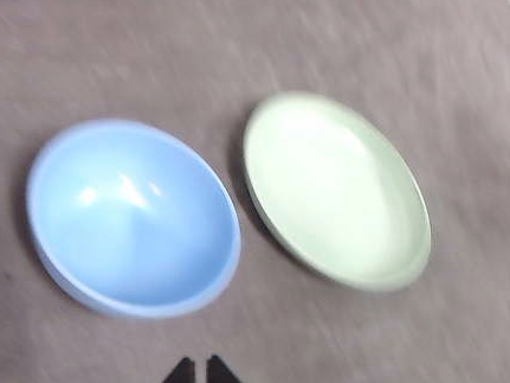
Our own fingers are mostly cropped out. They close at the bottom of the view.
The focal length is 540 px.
Compute the distance along the gripper's forward axis from the finger tips to the bowl located at [133, 218]. Answer in inches. A rough figure will do. -> Around 10 in.
Gripper pointing at the bowl located at [133, 218] with under 1.4 in of offset from its axis? -> No.
